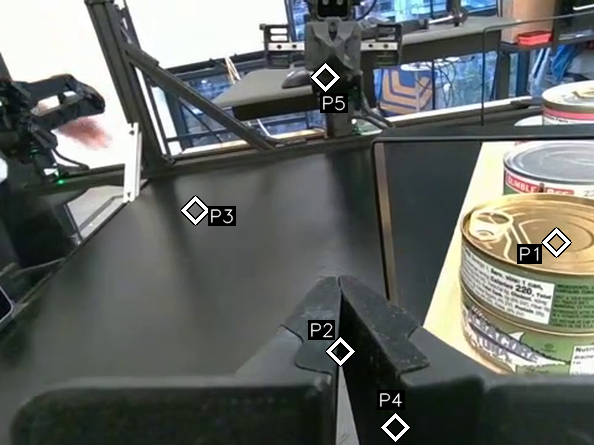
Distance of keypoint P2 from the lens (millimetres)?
The depth is 90 millimeters.
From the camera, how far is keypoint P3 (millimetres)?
Its depth is about 595 millimeters.
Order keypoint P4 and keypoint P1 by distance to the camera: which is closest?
Keypoint P4 is closer.
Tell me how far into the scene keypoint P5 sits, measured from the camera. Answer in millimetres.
672 millimeters, roughly.
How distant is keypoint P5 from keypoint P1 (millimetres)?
Around 548 millimeters, point to point.
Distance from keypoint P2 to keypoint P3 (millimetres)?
Around 532 millimeters, point to point.
